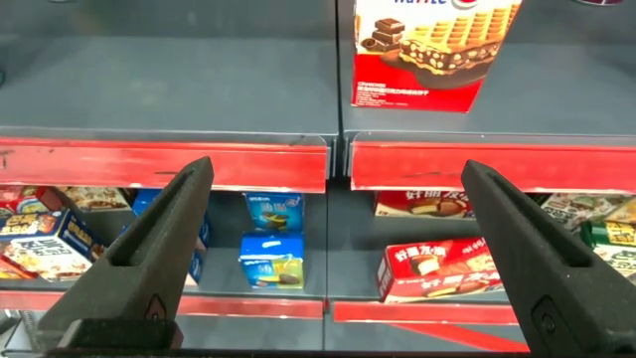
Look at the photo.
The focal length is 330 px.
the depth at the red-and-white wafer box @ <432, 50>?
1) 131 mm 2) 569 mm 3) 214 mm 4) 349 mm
3

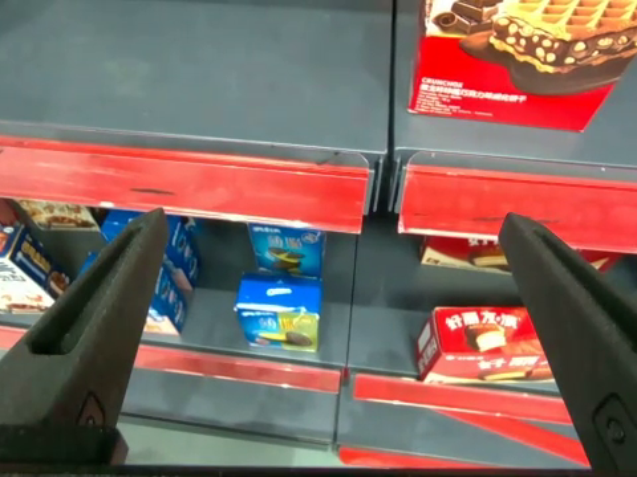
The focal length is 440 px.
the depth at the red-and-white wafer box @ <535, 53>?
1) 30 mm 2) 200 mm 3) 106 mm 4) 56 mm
2

